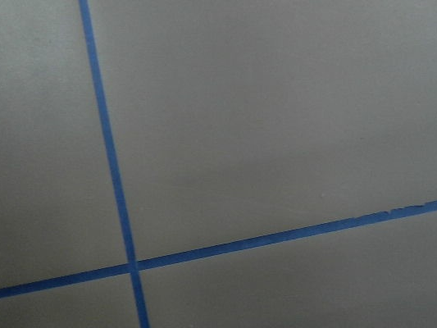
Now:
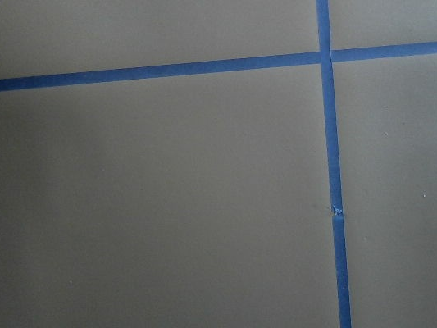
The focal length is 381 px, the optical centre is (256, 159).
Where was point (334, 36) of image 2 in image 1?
[140, 247]
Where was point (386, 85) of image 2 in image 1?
[187, 283]
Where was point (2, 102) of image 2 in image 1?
out of view
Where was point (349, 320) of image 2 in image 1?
out of view
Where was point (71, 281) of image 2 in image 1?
out of view
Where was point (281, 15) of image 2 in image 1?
[97, 236]
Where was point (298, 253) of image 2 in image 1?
out of view
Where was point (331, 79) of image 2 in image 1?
[142, 283]
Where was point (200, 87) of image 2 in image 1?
[39, 299]
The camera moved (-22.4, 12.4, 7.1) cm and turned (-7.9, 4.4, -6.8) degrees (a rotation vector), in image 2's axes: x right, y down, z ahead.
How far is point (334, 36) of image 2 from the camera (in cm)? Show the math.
Match in image 1: (140, 247)
Lens distortion: small
Corrected for the turn = (140, 247) rotated by (7.9, -4.4, 6.8) degrees = (103, 179)
Shift in x = 103 - 334 = -231 px
Pixels from centre = 103 - 256 = -153 px
Depth = (focal length × move right - pixels from centre × move ahead) / shift = (381 × (-22.4) - (-153) × 7.1) / (-231) = (-8534.4 - (-1086.3)) / (-231) = -7448.1 / (-231) = 32.2 cm
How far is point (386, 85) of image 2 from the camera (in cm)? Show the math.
Match in image 1: (187, 283)
Lens distortion: small
Corrected for the turn = (187, 283) rotated by (7.9, -4.4, 6.8) degrees = (148, 218)
Shift in x = 148 - 386 = -238 px
Pixels from centre = 148 - 256 = -108 px
Depth = (focal length × move right - pixels from centre × move ahead) / shift = (381 × (-22.4) - (-108) × 7.1) / (-238) = (-8534.4 - (-766.8)) / (-238) = -7767.6 / (-238) = 32.6 cm
